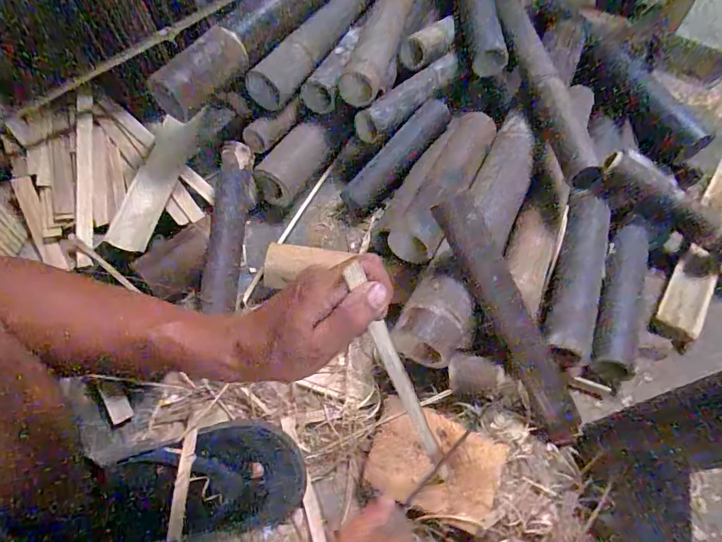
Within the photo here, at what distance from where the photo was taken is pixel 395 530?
0.525 meters

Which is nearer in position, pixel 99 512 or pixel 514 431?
pixel 99 512

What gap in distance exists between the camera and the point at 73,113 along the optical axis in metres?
0.676

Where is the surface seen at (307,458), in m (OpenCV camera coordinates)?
(-0.070, 0.244, 0.561)

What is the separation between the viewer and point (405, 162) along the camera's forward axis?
0.765 meters

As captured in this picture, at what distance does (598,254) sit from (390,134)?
0.410 m

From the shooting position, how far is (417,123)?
0.755m

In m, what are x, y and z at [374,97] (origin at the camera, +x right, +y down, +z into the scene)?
(0.023, -0.295, 0.734)

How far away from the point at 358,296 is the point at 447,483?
357mm

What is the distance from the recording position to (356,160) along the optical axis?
76.6cm

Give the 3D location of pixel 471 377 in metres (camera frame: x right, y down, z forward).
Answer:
(0.153, 0.147, 0.595)

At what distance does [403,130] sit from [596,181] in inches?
13.60

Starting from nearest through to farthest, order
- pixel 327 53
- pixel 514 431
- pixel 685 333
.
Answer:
pixel 514 431 → pixel 685 333 → pixel 327 53

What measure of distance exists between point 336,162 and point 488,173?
265 mm

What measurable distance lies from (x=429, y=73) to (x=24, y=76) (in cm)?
63.5

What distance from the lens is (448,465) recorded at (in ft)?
1.770

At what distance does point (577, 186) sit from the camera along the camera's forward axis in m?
0.735

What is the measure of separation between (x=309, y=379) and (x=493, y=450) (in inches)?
10.33

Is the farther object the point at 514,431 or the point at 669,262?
the point at 669,262

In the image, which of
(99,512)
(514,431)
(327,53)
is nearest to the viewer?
(99,512)

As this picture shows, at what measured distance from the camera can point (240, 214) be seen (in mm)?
720

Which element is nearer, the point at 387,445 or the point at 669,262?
the point at 387,445

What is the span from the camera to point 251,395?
59.6 cm
